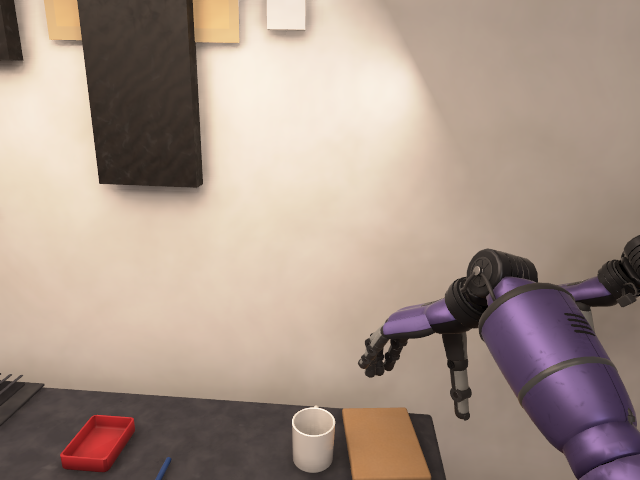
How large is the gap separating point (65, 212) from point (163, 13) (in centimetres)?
61.5

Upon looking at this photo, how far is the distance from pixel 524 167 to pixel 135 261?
1.09m

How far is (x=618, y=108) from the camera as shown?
1.10 m

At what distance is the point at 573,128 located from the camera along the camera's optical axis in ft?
3.69

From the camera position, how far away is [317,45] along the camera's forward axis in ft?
3.66

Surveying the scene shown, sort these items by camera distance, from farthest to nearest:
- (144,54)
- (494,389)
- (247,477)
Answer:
(494,389) → (144,54) → (247,477)

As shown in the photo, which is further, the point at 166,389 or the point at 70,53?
the point at 166,389

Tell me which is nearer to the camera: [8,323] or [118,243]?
[118,243]

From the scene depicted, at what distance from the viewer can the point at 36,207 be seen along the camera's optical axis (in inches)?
51.12

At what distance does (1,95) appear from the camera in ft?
3.98

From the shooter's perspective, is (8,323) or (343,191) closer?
(343,191)

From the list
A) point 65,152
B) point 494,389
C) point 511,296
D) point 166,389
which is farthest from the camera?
point 166,389

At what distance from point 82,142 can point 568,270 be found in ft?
4.41

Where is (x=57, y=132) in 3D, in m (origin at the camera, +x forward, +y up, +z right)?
(1.230, 0.287, -0.701)

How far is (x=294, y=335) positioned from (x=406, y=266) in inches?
15.20

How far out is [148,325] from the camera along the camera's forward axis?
54.47 inches

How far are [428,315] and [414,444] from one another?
36.1cm

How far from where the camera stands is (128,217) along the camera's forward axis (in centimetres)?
128.6

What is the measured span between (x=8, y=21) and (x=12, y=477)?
40.61 inches

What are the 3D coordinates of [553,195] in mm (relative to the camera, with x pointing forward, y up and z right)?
(1177, 114, 597)

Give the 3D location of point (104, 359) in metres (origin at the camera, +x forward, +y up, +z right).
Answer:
(1.432, -0.371, -0.670)

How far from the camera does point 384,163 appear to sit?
3.893 feet

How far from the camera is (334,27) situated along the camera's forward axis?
3.612 feet
